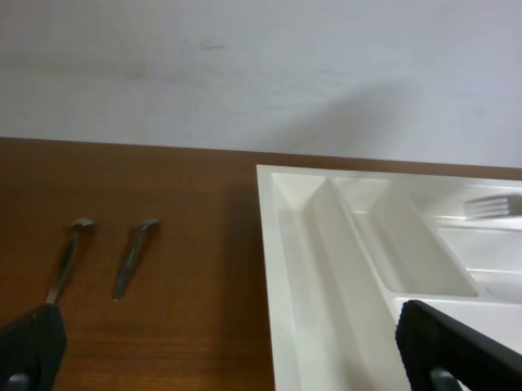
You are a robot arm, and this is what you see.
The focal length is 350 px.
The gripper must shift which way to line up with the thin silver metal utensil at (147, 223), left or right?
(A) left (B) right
A
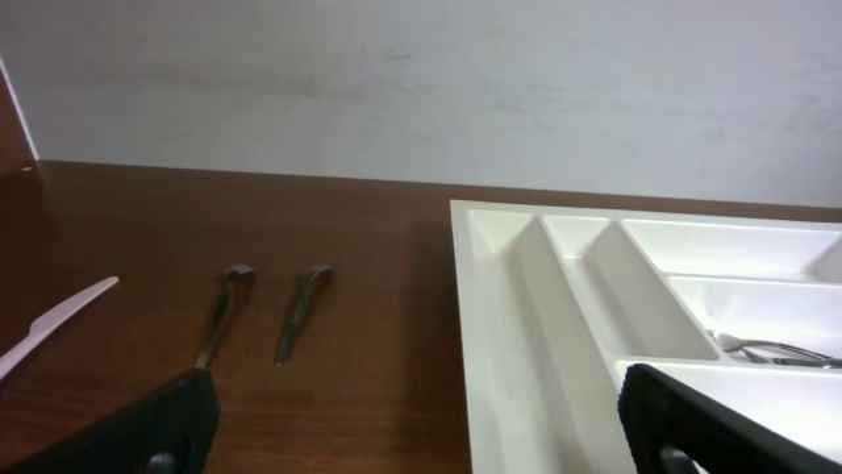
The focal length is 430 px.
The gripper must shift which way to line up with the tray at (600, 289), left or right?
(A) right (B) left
A
